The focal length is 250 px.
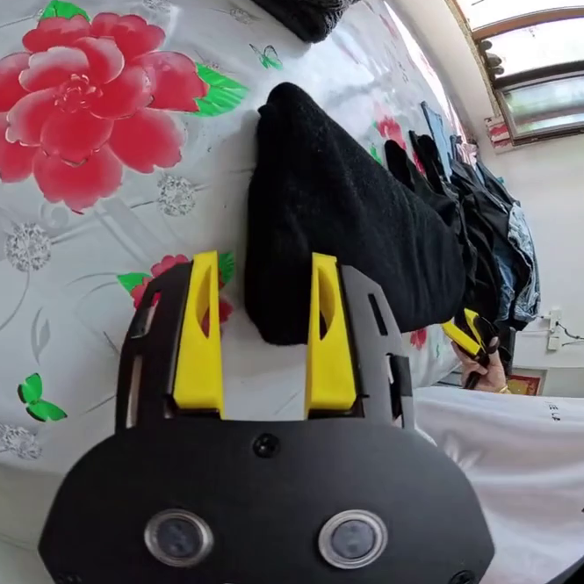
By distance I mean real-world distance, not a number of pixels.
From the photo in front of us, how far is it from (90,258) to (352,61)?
635 mm

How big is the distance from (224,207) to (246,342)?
0.13m

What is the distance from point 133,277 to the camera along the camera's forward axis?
0.17 metres

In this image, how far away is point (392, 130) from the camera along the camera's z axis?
49.9 cm

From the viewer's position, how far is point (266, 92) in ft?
0.80

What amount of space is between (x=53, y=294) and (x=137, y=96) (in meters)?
0.19

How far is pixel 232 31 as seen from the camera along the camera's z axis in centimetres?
19.9

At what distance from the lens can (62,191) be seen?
0.409ft

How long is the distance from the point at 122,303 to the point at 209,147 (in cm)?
16.4

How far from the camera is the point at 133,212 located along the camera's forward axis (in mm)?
166

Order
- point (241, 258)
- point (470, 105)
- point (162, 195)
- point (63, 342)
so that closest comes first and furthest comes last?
point (63, 342) → point (162, 195) → point (241, 258) → point (470, 105)

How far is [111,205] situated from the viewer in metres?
0.15

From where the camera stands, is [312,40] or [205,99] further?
[312,40]

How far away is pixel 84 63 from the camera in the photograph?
0.10 m

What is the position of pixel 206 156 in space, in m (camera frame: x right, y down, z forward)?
(-0.081, -0.128, 0.203)

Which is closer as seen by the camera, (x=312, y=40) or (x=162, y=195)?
(x=162, y=195)

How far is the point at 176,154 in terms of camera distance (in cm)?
18.3

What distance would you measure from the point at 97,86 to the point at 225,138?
139mm

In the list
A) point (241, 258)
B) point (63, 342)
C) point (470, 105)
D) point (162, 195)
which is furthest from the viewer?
point (470, 105)

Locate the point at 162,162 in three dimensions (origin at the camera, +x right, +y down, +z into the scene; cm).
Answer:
(-11.3, -11.0, 17.5)

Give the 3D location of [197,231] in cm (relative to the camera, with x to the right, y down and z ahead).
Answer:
(-8.5, -5.3, 20.5)

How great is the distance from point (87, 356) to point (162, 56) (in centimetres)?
29.0
